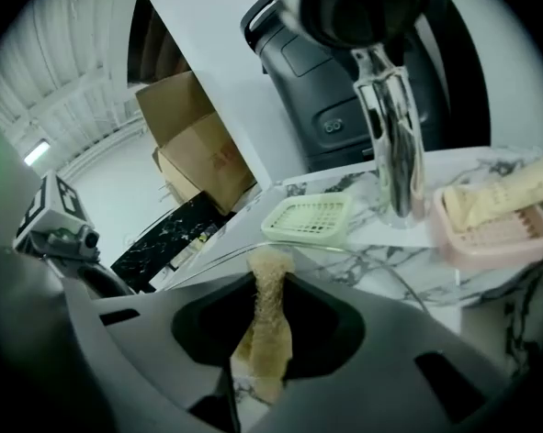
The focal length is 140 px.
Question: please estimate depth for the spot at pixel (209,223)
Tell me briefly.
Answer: Maybe 61.3 centimetres.

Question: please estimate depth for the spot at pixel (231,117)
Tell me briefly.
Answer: Maybe 48.7 centimetres.

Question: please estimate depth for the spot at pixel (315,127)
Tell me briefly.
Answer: Maybe 40.4 centimetres.

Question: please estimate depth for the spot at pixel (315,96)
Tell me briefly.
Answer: Maybe 33.4 centimetres.

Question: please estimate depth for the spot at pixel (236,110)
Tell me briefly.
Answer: Maybe 46.8 centimetres.

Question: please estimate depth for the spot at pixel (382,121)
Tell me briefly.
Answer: Maybe 7.5 centimetres.

